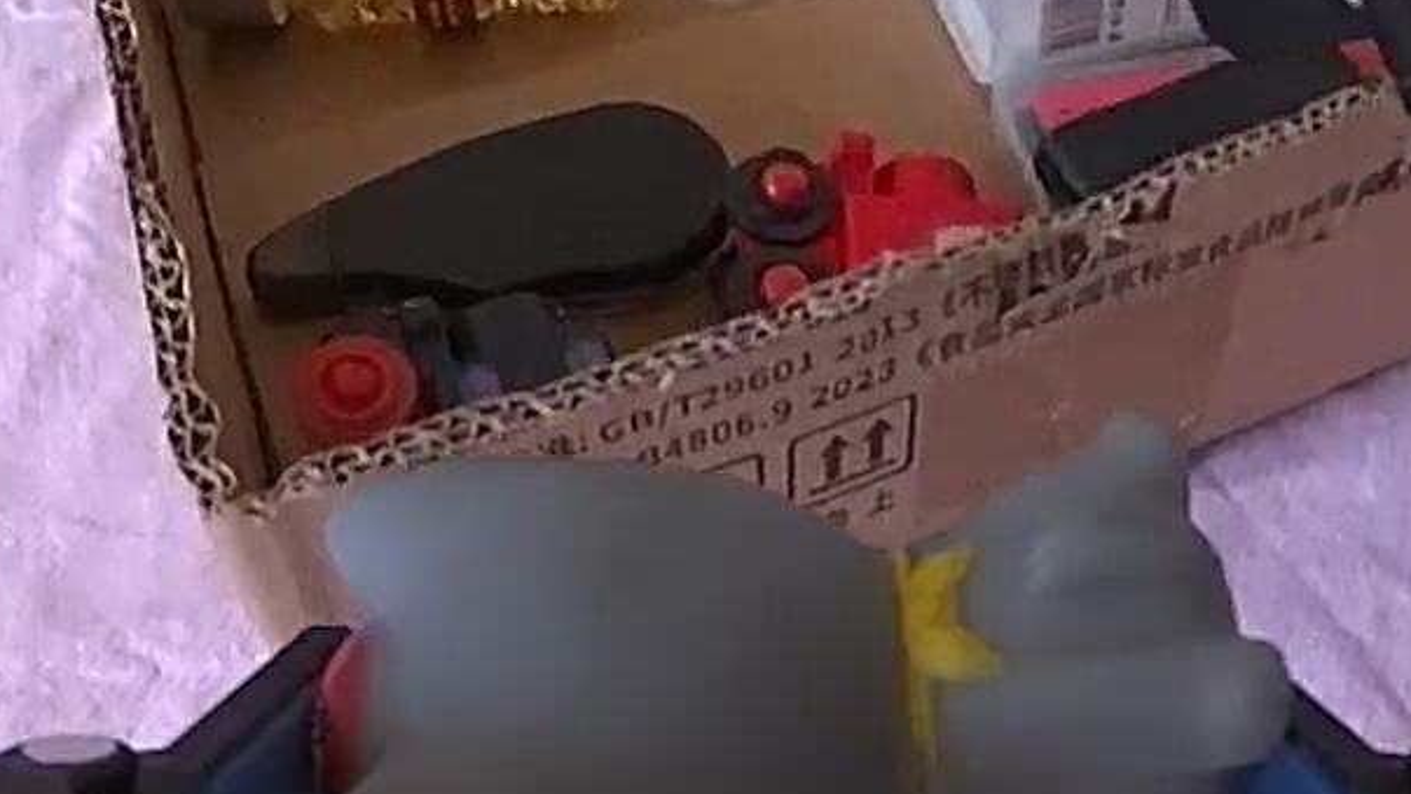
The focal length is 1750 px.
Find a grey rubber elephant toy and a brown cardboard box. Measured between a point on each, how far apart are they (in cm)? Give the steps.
Grey rubber elephant toy: at (661, 741), depth ≈ 11.8 cm
Brown cardboard box: at (1351, 233), depth ≈ 26.8 cm
Offset across the image ≈ 10.6 cm
Depth offset = 26.8 − 11.8 = 15.0 cm
Distance = √(offset across the image² + depth offset²) = √(10.6² + 15.0²) = 18.4 cm
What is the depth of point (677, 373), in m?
0.220
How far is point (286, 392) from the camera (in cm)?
29.3
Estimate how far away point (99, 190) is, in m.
0.347
